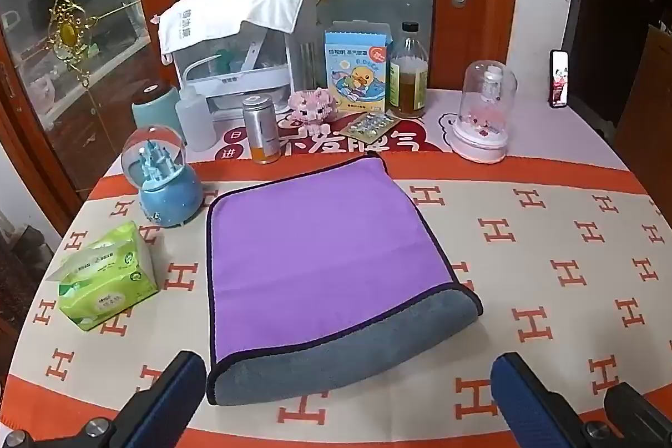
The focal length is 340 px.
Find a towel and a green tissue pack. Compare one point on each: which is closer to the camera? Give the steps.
Towel: pixel (319, 266), depth ~ 41.7 cm
Green tissue pack: pixel (106, 280), depth ~ 34.4 cm
Depths: 34.4 < 41.7
Closer to the camera: green tissue pack
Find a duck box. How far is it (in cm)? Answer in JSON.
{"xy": [355, 69], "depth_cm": 60.2}
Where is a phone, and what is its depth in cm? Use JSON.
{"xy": [558, 78], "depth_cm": 66.9}
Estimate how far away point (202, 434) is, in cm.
29.2
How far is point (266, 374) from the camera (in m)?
0.31
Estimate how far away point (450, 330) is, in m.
0.34
